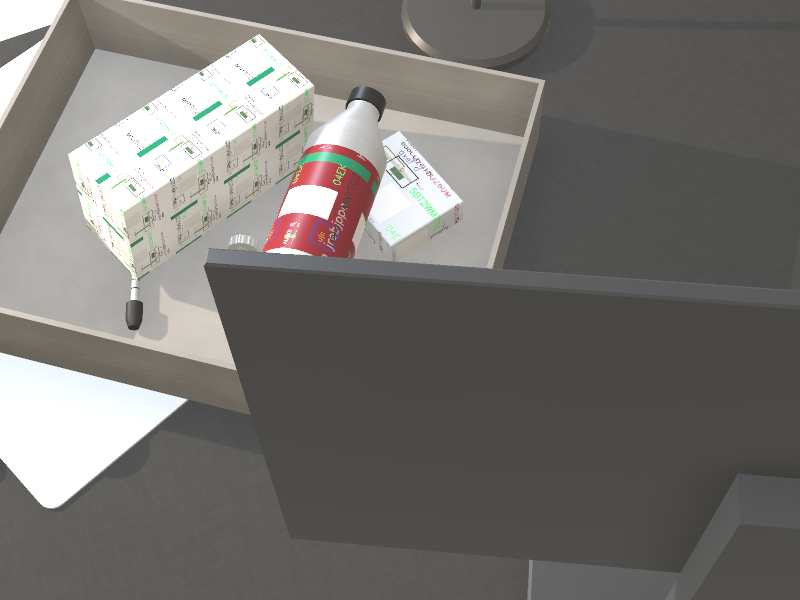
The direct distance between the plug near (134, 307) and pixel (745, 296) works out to 58.8 cm.
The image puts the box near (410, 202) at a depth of 96.5 cm.
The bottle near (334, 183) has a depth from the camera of 89.6 cm.
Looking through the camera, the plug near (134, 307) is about 94.1 cm away.
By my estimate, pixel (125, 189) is 87.6 cm from the camera.
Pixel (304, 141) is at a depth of 98.8 cm.
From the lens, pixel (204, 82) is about 92.7 cm away.
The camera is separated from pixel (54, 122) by 104.1 cm.
